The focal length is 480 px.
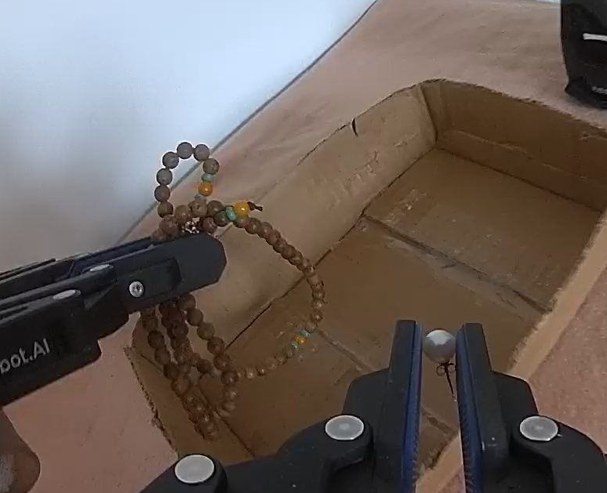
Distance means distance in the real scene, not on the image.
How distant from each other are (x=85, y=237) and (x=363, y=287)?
0.294 m

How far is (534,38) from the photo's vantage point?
0.396 meters

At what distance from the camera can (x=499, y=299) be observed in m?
0.245

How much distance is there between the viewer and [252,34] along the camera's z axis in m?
0.471

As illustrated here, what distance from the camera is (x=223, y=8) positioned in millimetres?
438

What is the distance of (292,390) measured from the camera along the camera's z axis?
0.864ft

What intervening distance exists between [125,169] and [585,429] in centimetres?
42.8

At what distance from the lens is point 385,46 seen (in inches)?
19.08

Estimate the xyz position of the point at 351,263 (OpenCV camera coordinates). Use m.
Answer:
(0.031, 0.011, 0.308)

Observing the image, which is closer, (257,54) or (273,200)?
(273,200)

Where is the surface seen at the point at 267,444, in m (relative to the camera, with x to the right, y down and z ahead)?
(-0.024, 0.106, 0.247)

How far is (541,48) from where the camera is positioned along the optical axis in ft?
1.253

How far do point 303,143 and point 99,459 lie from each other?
0.311 metres

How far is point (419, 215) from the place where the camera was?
30.7 cm

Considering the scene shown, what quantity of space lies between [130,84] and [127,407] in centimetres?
27.7

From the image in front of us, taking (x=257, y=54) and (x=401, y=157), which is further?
(x=257, y=54)

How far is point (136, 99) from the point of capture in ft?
1.392

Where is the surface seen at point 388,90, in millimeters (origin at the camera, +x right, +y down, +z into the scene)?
(76, -145, 428)

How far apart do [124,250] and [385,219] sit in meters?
0.190

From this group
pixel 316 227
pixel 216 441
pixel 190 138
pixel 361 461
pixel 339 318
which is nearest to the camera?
pixel 361 461

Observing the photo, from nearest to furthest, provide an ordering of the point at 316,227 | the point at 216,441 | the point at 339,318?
1. the point at 216,441
2. the point at 339,318
3. the point at 316,227

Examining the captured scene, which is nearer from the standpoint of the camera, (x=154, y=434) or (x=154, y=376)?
(x=154, y=376)

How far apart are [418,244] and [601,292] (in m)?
0.115
